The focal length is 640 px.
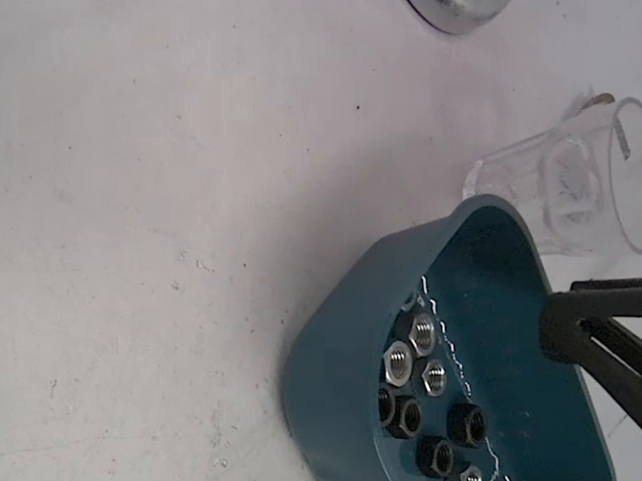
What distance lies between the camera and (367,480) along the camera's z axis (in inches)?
10.92

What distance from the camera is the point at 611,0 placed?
2.227 ft

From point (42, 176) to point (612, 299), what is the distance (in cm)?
22.2

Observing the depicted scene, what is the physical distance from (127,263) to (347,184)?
15.1cm

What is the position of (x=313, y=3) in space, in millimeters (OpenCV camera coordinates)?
(-9, -113, 368)

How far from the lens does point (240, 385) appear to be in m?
0.298

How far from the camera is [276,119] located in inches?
13.27

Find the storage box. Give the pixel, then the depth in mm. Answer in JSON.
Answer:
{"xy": [335, 442], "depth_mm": 283}

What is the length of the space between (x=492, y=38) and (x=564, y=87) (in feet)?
0.360

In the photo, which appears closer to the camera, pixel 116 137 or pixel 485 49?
pixel 116 137

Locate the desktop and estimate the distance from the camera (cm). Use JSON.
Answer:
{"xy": [118, 164], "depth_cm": 26.1}

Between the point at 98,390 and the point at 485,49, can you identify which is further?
the point at 485,49

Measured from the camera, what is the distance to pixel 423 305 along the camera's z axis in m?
0.395

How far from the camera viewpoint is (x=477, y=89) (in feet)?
1.606

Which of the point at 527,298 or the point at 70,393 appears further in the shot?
the point at 527,298

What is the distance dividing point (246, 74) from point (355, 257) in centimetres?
11.1

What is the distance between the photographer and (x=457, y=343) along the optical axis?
413 millimetres

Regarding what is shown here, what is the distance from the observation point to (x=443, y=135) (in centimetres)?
45.0

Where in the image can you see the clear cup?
(584, 184)

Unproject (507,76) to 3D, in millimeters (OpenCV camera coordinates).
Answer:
(122, -102, 520)
